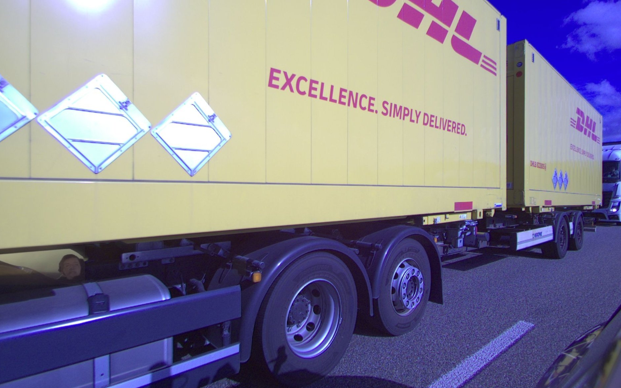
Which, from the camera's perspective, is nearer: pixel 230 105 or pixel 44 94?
pixel 44 94

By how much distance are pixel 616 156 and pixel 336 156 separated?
62.7ft

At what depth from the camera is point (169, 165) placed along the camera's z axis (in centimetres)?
182

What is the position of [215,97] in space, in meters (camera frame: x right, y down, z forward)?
(-0.57, -0.57, 1.98)

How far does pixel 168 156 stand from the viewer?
1819mm

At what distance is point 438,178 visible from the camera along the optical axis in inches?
146

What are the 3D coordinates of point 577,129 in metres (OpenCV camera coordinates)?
(6.58, -1.52, 8.15)

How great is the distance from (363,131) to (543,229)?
565cm

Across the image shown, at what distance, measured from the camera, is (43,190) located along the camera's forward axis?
1443mm

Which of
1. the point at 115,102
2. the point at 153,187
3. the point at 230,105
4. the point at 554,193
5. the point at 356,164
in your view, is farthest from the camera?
the point at 554,193

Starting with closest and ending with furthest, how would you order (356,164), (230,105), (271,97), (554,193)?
(230,105) → (271,97) → (356,164) → (554,193)

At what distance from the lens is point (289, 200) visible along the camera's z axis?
7.70 ft

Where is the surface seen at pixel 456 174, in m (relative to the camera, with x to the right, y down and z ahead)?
(1.78, -0.22, 4.01)

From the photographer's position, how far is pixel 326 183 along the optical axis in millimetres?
2587

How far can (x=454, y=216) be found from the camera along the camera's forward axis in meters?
4.11

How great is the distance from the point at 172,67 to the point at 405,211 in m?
2.40

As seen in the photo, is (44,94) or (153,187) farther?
(153,187)

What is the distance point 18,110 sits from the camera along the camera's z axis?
137 centimetres

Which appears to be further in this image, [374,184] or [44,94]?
[374,184]

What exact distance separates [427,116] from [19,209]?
3427mm

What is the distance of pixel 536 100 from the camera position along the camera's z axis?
601 centimetres

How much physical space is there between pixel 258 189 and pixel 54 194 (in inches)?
42.3

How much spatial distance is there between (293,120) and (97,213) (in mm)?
1341
